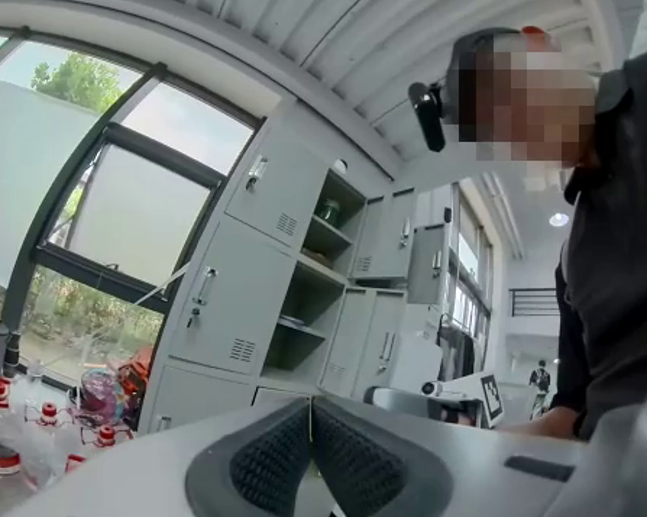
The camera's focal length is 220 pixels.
further back: the surface at [301, 183] or the surface at [335, 246] = the surface at [335, 246]
the surface at [274, 325] camera depth = 69.4 cm
the surface at [243, 314] depth from viewpoint = 63.9 cm
